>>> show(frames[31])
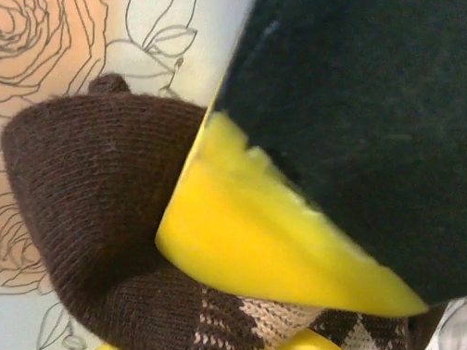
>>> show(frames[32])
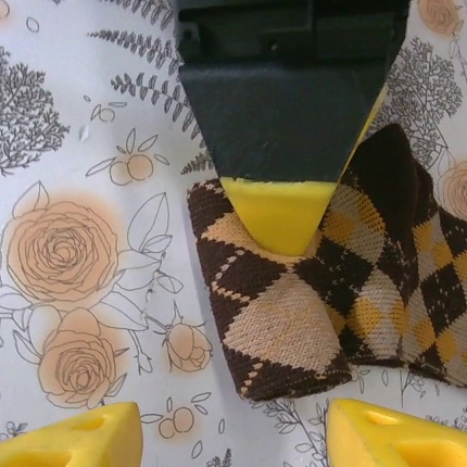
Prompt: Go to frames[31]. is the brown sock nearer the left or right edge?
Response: Left.

